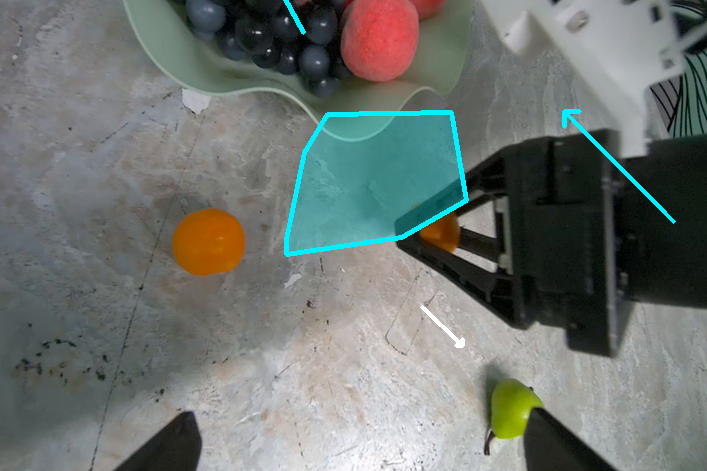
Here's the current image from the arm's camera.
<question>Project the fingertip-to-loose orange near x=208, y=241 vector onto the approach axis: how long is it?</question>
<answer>0.076 m</answer>
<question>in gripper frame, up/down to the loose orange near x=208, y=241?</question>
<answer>up 0.014 m</answer>
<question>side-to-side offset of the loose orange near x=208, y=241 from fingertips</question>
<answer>left 0.069 m</answer>
